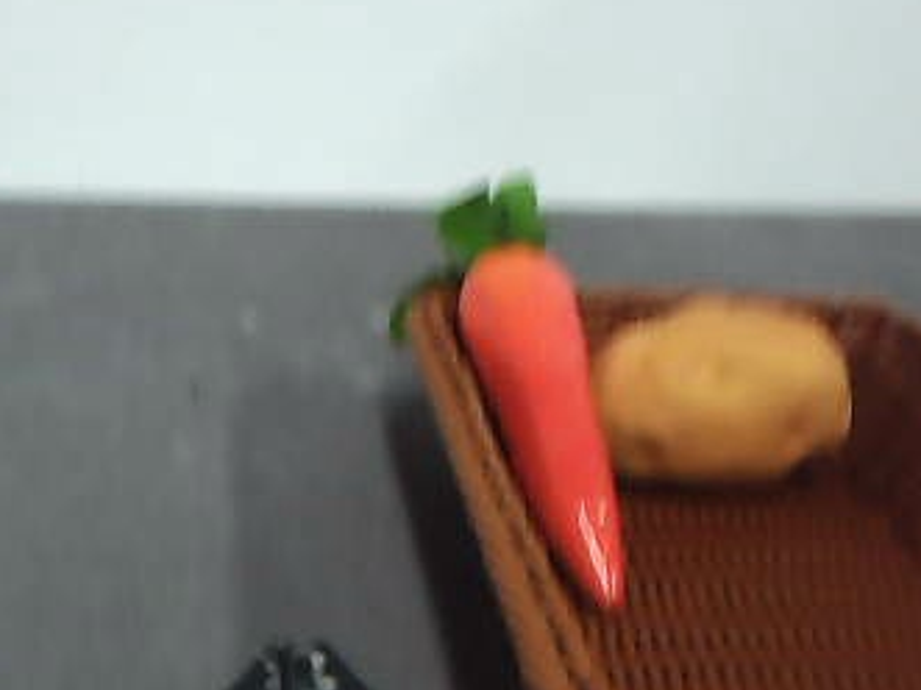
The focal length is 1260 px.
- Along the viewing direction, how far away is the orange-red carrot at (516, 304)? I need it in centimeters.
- 42.9 centimeters.
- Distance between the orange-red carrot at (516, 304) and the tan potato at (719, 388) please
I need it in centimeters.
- 7.1 centimeters.
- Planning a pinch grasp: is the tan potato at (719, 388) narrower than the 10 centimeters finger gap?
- Yes.
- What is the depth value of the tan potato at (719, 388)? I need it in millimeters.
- 412 millimeters.
